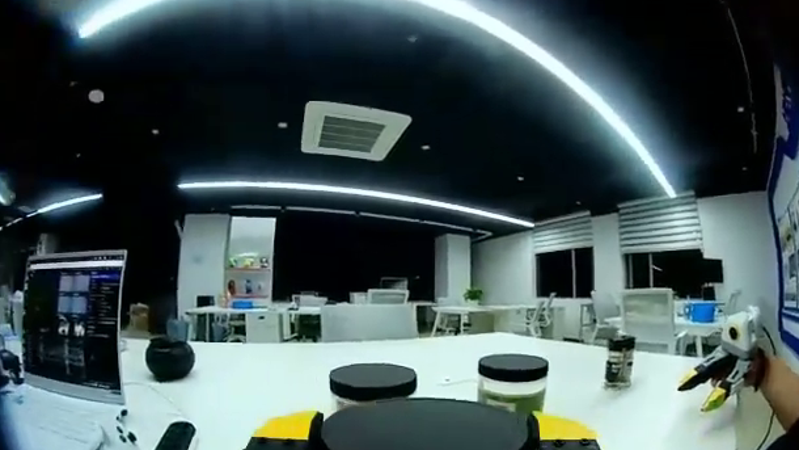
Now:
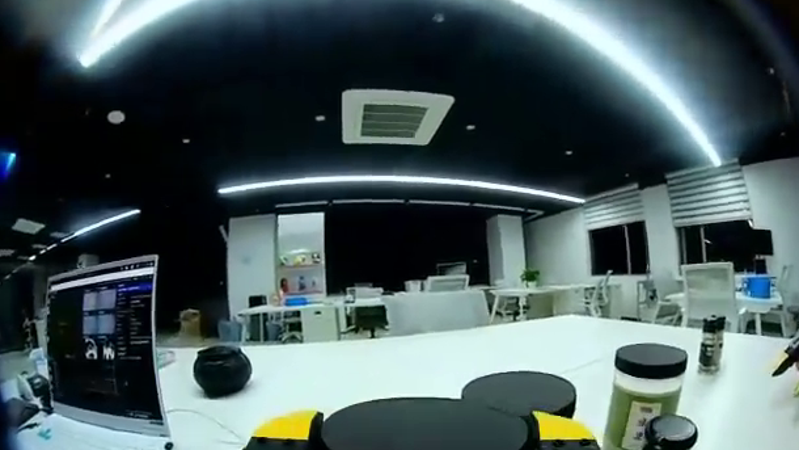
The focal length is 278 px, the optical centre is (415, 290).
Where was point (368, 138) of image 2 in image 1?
[325, 149]
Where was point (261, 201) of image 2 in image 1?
[217, 200]
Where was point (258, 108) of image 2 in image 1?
[227, 108]
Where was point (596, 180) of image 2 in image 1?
[547, 205]
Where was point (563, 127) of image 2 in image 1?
[517, 154]
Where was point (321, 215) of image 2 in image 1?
[273, 221]
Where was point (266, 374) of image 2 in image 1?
[213, 367]
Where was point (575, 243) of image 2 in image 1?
[521, 265]
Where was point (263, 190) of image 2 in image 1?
[221, 190]
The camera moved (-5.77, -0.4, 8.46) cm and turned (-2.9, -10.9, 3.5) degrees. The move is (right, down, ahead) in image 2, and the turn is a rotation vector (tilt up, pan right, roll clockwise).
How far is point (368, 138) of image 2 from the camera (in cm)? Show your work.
Match in image 1: (325, 149)
Lens distortion: too large to triangulate
Depth by eye ≈ 248.9 cm
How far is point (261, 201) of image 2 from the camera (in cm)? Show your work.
Match in image 1: (217, 200)
Lens distortion: too large to triangulate
Depth by eye ≈ 420.7 cm
